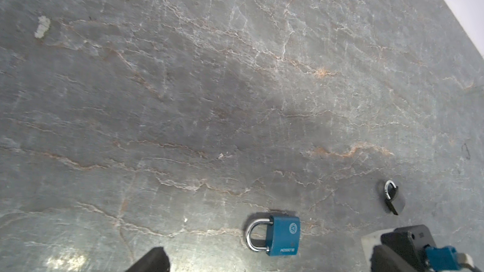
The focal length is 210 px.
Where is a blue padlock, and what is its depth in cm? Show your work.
Location: (282, 240)
Edges: (245, 235), (299, 235)
Apparent size = 299 - 245 = 54 px
Actual size: about 5.9 cm
Depth = focal length * actual size / apparent size = 210 * 5.9 / 54 = 22.9 cm
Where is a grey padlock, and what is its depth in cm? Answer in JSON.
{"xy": [394, 197], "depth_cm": 31.8}
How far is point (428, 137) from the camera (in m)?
0.405
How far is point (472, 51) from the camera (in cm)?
54.8
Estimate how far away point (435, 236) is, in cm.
38.9
